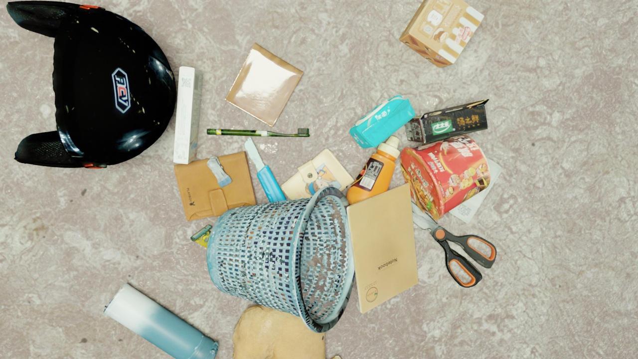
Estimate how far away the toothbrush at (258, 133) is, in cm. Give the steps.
Opposite edges: (206, 132), (309, 132)
Actual size parallel to the image plane ~ 18.7 cm
Size in the image = 309 - 206 = 103 px
Focal length ~ 460 px
Distance = focal length * actual size / size in the image = 460 * 18.7 / 103 = 83.5 cm
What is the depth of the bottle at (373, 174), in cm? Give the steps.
Opposite edges: (396, 136), (350, 204)
Actual size parallel to the image plane ~ 14.9 cm
Size in the image = sqrt((396 - 350)**2 + (204 - 136)**2) = 82 px
Distance = focal length * actual size / size in the image = 460 * 14.9 / 82 = 83.6 cm
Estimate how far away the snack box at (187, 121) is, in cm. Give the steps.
Opposite edges: (192, 67), (185, 164)
Actual size parallel to the image plane ~ 16.6 cm
Size in the image = sqrt((192 - 185)**2 + (164 - 67)**2) = 97 px
Distance = focal length * actual size / size in the image = 460 * 16.6 / 97 = 78.7 cm
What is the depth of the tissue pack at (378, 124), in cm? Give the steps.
Opposite edges: (356, 142), (409, 100)
Actual size parallel to the image plane ~ 11.4 cm
Size in the image = sqrt((409 - 356)**2 + (142 - 100)**2) = 68 px
Distance = focal length * actual size / size in the image = 460 * 11.4 / 68 = 77.1 cm
